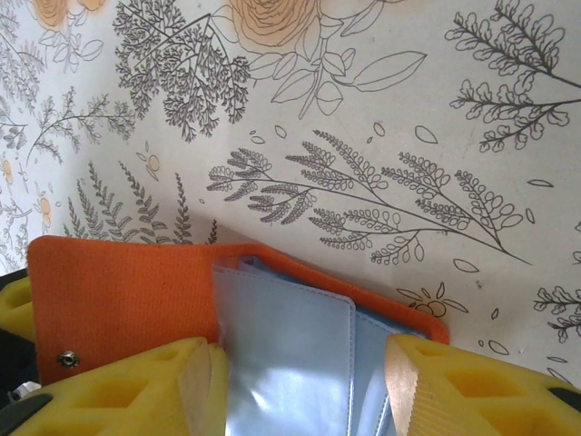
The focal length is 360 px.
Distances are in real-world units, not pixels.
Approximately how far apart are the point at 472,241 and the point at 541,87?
0.129ft

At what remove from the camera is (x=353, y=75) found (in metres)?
0.10

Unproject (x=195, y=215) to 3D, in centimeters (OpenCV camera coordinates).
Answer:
(-4.2, -0.1, 15.2)

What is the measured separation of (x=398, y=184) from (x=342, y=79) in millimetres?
35

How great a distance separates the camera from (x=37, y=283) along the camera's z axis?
11.8cm

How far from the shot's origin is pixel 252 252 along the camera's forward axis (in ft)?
0.44

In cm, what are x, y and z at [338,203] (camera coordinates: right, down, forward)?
(1.4, -0.4, 11.3)

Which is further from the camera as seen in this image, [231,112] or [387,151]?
[231,112]

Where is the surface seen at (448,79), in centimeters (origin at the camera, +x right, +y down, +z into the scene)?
(3.9, -3.5, 9.0)

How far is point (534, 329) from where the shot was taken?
0.293 feet

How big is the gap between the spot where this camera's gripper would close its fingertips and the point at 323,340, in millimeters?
21

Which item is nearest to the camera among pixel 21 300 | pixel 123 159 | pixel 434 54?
pixel 434 54

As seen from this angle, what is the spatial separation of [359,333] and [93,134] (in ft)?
0.55

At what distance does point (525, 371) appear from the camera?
69 mm

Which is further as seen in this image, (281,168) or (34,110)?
(34,110)

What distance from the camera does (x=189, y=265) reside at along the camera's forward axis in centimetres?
12.6

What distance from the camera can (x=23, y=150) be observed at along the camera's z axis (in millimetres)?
237

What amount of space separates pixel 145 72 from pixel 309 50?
8.3cm

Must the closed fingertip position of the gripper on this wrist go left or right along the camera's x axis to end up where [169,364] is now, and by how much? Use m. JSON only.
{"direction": "left", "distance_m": 0.027}

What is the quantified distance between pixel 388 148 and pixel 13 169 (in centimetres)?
27.3

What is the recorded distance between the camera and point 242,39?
0.12 m

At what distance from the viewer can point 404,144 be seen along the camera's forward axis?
0.324 ft

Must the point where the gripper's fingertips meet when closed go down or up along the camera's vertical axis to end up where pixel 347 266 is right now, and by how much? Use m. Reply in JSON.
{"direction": "up", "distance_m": 0.020}

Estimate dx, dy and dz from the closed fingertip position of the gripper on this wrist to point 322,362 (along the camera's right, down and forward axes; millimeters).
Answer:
(8, 11, 21)

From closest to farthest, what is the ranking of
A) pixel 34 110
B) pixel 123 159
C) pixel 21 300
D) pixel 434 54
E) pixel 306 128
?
pixel 434 54 < pixel 306 128 < pixel 21 300 < pixel 123 159 < pixel 34 110

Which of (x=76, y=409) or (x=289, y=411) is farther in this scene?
(x=289, y=411)
